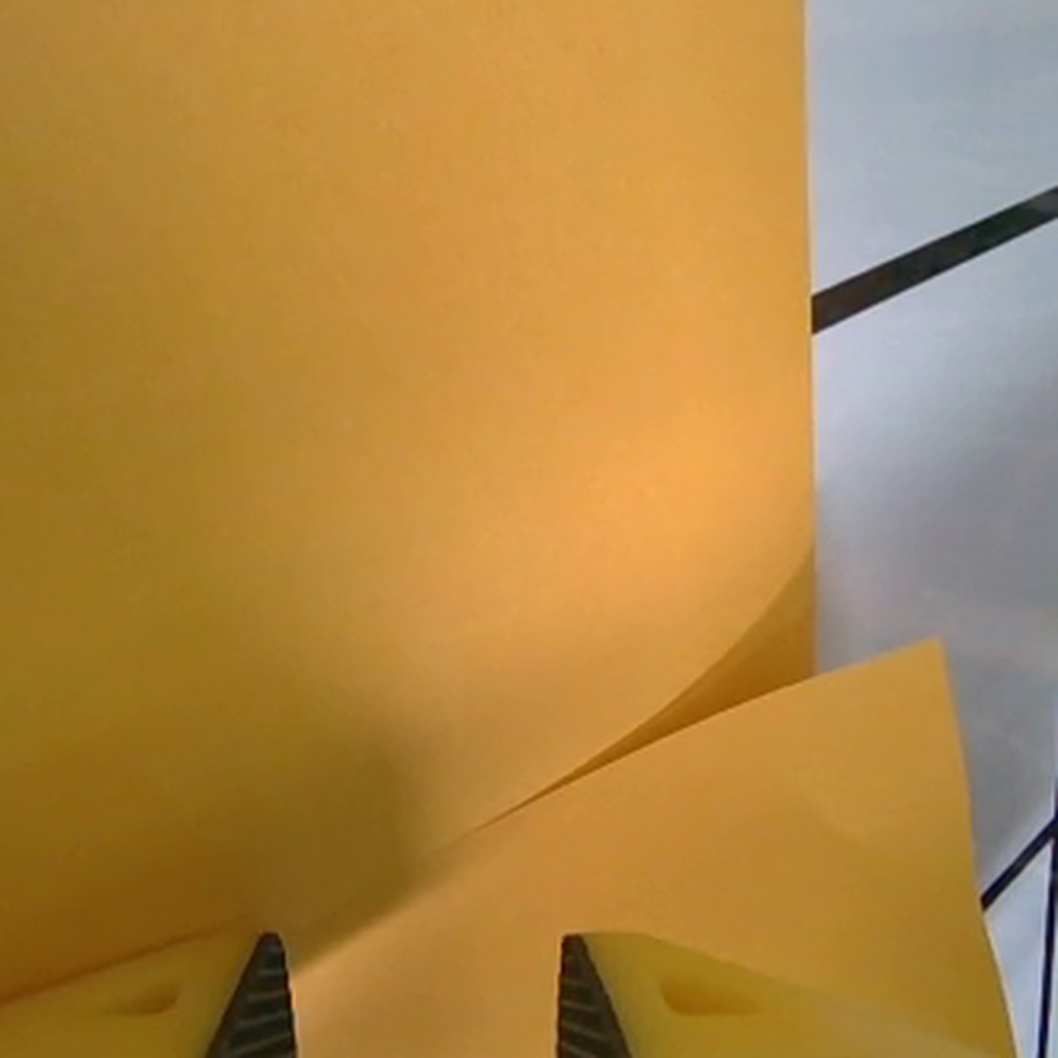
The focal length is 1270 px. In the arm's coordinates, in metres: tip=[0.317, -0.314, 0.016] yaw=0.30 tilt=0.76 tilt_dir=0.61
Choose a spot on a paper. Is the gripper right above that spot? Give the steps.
Paper: at (120, 270)
Where the gripper would land: (348, 941)
Gap right in the picture: about -0.017 m
Gap up in the picture: about 0.052 m
Picture right, in the arm's axes = (cos(yaw), sin(yaw)) = (cos(0.30), sin(0.30)) = (0.955, 0.296)
Picture up, in the arm's axes = (-sin(yaw), cos(yaw)) = (-0.296, 0.955)
Move = gap right * picture right + gap up * picture up = -0.017 * (0.955, 0.296) + 0.052 * (-0.296, 0.955) = (-0.032, 0.045) m
Goal = tip + move = (0.317, -0.314) + (-0.032, 0.045) = (0.285, -0.269) m
Distance to move = sqrt((-0.032)^2 + 0.045^2) = 0.055 m
Lined up (within 0.02 m)? 0.055 >= 0.02, so no
